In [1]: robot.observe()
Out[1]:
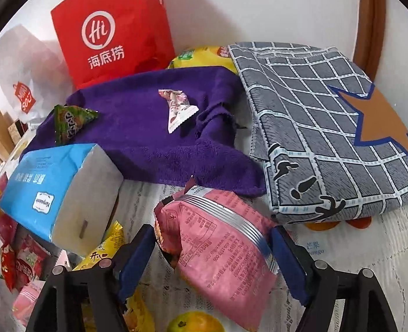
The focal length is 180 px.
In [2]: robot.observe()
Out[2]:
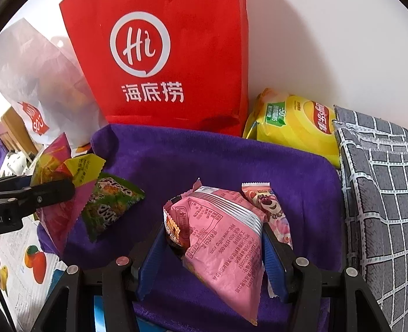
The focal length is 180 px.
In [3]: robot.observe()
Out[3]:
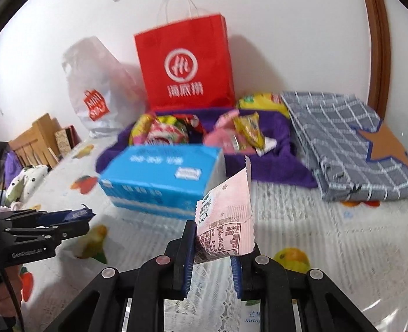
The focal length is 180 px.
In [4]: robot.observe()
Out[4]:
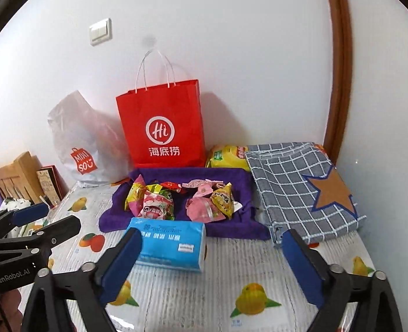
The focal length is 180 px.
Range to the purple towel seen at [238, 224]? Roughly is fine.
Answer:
34 cm
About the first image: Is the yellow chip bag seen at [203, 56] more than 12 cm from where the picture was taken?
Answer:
yes
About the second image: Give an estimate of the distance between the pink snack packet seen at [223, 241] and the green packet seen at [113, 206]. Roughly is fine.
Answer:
14 cm
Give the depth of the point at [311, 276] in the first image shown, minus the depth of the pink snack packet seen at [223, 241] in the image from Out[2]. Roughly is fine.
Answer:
-3 cm
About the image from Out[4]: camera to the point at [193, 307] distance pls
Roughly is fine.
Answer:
23 cm
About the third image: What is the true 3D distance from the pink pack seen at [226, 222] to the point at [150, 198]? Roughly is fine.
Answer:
14 cm
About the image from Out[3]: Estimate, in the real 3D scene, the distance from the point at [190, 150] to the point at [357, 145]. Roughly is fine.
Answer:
31 cm
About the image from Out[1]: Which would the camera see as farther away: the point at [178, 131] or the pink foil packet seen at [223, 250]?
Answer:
the point at [178, 131]
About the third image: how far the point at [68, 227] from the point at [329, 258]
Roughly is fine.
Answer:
28 cm
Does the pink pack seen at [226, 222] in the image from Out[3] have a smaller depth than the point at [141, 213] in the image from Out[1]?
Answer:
yes
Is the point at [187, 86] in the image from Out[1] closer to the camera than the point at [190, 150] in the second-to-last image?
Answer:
no
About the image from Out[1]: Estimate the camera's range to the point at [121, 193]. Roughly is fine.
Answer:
16 cm
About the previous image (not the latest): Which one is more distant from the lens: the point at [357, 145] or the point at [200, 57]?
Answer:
the point at [200, 57]
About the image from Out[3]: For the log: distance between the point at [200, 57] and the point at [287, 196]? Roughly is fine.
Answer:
34 cm
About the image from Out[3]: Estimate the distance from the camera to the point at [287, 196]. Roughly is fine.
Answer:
22 cm
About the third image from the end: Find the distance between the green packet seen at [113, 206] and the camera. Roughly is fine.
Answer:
17 cm
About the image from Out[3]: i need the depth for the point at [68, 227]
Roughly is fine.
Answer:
15 cm
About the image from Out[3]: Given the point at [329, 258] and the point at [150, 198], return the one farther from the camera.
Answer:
the point at [150, 198]
